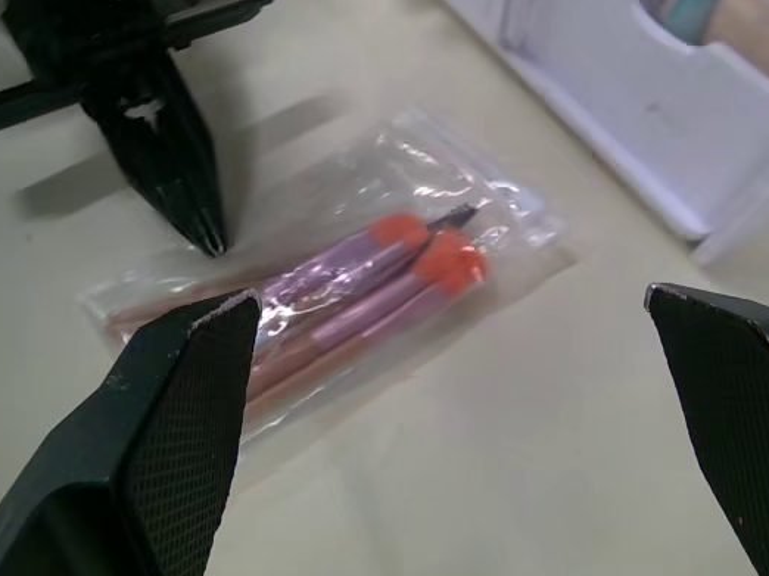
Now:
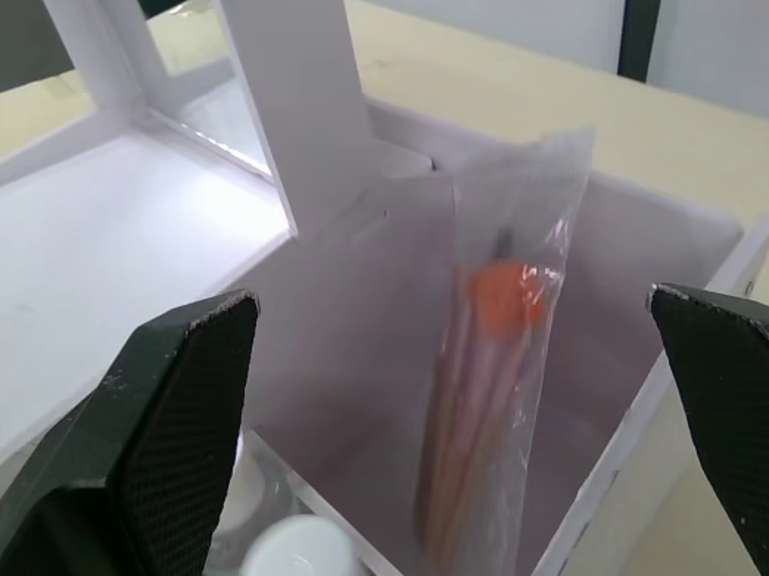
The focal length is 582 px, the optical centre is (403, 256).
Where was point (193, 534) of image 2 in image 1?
on the gripper
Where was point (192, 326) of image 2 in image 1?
on the gripper
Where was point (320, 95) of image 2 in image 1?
out of view
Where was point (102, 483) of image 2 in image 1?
on the gripper
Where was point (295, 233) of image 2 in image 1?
out of view
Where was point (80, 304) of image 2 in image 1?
out of view
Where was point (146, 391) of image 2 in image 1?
on the gripper
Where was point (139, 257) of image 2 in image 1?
out of view
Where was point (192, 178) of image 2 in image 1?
out of view
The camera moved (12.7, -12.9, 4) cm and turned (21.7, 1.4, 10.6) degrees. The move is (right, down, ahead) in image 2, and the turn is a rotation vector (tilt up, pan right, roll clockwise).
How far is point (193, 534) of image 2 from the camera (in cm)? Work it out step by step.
In image 1: it moves with the camera, so can't triangulate
Estimated depth: about 7.0 cm
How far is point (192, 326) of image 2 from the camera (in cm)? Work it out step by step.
In image 1: it moves with the camera, so can't triangulate
Estimated depth: about 7.4 cm
